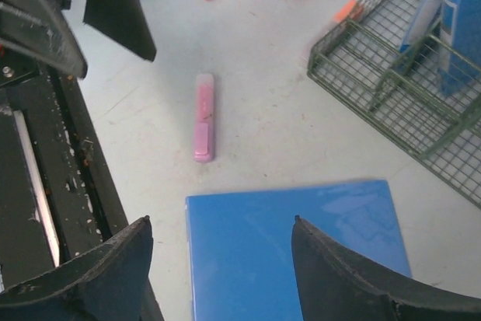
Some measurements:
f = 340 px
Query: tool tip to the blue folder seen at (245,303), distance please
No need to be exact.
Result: Looks like 8 in.
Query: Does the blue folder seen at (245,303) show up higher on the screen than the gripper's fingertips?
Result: No.
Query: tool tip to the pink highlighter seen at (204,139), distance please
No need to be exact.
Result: Looks like 10 in.
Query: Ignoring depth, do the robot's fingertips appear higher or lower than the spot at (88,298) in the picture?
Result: In the picture, the robot's fingertips appear higher than the spot at (88,298).
